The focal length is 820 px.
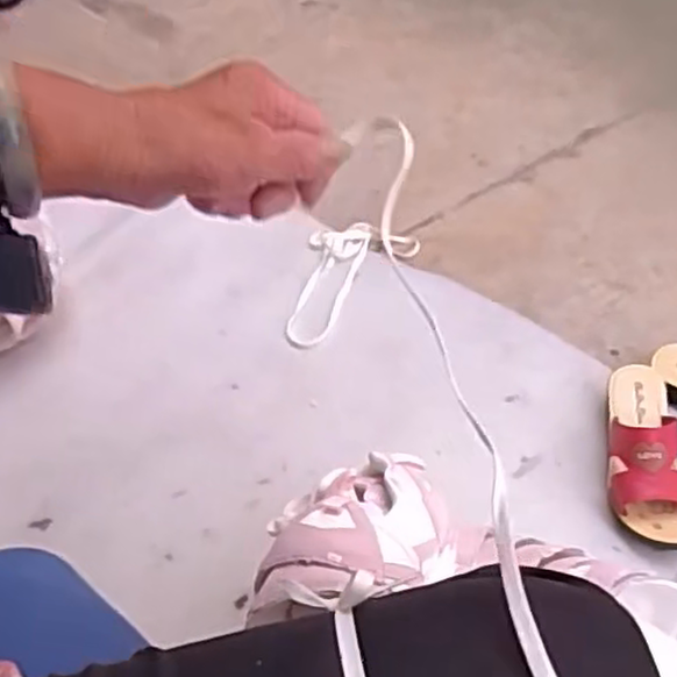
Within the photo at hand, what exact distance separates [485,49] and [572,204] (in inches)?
16.46

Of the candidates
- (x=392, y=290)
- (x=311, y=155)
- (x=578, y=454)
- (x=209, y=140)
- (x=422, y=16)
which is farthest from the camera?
(x=422, y=16)

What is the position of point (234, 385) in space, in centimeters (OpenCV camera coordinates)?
(-13.0, 6.7, 108.6)

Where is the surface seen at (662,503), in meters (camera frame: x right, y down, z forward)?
(0.338, 0.169, 0.808)

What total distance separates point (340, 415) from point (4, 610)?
0.49 m

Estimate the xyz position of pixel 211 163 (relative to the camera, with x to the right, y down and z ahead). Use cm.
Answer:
(-5.4, -7.3, 40.0)

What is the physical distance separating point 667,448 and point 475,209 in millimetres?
559

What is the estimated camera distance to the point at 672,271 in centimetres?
107.1

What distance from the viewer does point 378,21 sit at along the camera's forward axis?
1659 mm

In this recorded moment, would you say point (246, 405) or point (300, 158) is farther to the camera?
point (246, 405)

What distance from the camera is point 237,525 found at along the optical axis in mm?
907

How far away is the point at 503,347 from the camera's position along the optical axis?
40.14 inches

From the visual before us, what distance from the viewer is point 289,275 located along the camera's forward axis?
118.2cm

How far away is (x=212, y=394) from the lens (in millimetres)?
1086

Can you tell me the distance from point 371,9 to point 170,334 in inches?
32.96

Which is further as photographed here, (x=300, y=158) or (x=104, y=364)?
(x=104, y=364)

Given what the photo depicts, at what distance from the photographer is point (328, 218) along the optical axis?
4.055ft

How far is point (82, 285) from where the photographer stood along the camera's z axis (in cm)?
122.0

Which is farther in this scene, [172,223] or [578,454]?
[172,223]

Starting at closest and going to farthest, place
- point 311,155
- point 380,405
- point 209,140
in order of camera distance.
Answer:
point 209,140 → point 311,155 → point 380,405

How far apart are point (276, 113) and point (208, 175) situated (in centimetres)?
5.5

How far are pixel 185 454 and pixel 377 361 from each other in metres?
0.27

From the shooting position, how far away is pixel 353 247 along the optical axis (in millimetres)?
1214
